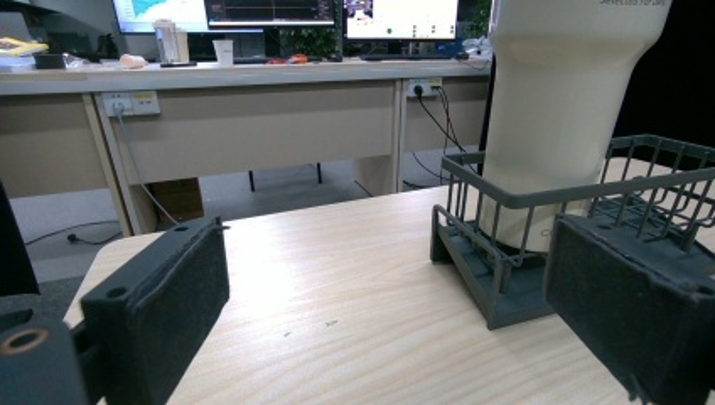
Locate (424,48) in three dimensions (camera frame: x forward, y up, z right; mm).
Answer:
(2018, 854, 369)

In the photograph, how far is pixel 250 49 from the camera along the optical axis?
187.0 centimetres

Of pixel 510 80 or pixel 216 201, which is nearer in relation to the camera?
pixel 510 80

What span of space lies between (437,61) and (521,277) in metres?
1.694

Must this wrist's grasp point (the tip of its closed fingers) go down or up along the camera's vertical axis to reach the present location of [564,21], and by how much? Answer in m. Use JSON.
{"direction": "up", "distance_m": 0.108}

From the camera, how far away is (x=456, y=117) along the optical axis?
1797 millimetres

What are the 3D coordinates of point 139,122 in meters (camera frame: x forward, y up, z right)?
(1.350, 0.298, -0.810)

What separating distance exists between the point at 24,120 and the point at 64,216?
0.933 m

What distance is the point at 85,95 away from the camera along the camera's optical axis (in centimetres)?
125.4

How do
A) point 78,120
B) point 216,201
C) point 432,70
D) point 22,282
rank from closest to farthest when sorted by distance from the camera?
point 22,282 < point 78,120 < point 432,70 < point 216,201

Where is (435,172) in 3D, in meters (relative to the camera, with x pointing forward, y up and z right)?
(2.424, 0.197, 0.519)

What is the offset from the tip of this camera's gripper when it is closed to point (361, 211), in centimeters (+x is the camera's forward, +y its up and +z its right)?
(34.1, -0.4, -0.4)

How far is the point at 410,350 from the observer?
0.813 feet

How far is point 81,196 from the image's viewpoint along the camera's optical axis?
7.314ft

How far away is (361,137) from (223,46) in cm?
67.2

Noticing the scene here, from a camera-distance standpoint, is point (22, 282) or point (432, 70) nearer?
point (22, 282)

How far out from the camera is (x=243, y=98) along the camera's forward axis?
4.681 feet

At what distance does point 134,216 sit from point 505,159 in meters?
1.611

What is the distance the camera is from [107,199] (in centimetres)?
219.1

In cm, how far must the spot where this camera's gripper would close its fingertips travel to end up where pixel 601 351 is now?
6.1

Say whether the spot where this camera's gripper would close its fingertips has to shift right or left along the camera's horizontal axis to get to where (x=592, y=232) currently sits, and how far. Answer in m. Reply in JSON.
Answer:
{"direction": "right", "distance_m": 0.041}

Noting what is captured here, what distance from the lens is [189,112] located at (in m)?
1.388

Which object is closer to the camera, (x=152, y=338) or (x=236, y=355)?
(x=152, y=338)

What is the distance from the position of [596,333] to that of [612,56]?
19.6 centimetres

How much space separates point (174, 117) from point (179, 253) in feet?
4.923

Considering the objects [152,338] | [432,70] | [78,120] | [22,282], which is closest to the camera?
[152,338]

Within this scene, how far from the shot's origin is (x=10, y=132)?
1242 mm
